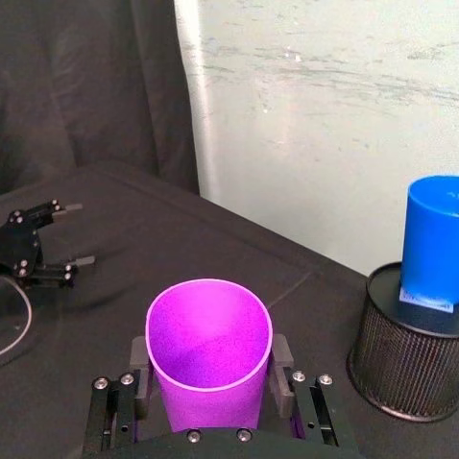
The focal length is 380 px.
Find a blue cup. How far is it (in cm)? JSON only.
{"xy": [444, 243], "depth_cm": 24.7}
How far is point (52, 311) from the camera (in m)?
0.460
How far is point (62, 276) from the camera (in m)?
0.370
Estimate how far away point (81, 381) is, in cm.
37.0
